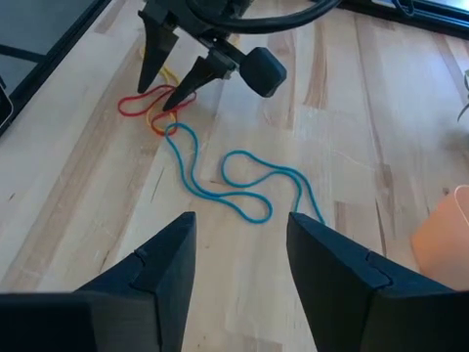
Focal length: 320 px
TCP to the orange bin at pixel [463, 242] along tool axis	0.103 m
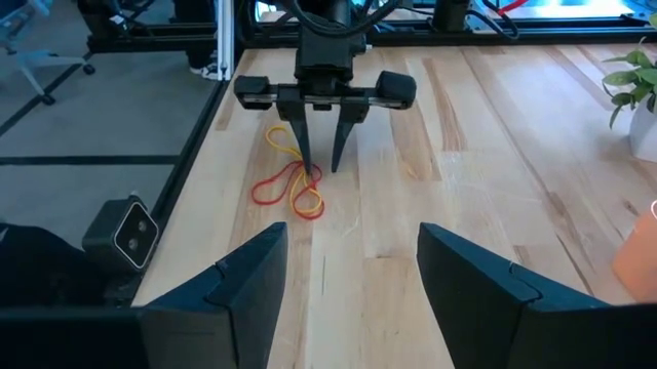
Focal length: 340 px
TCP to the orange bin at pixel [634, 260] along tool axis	0.118 m
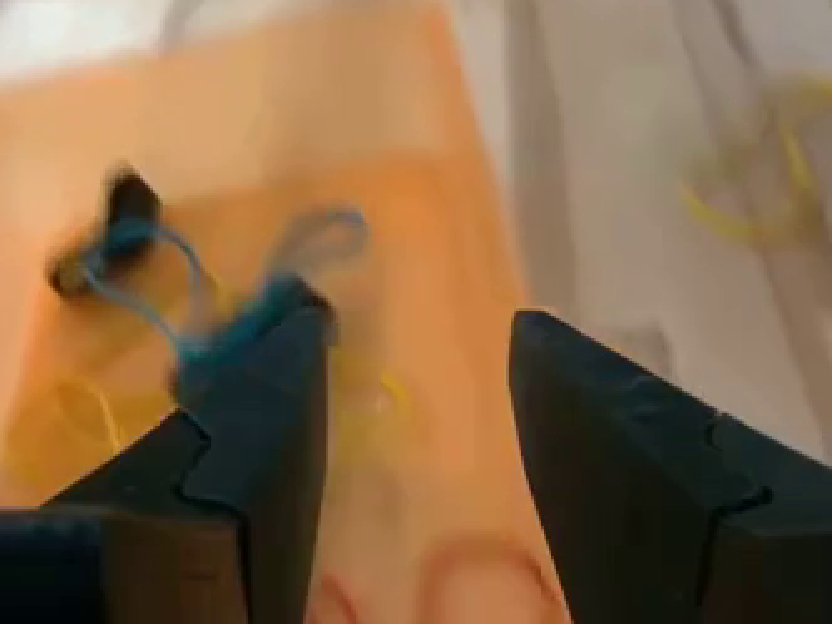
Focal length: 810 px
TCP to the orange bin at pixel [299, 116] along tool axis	0.228 m
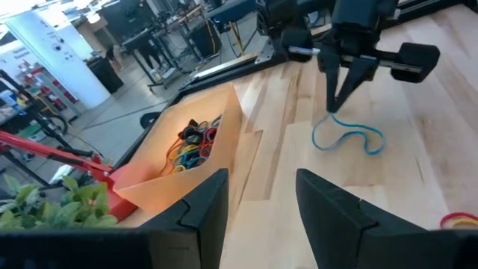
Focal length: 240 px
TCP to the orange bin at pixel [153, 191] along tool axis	0.215 m
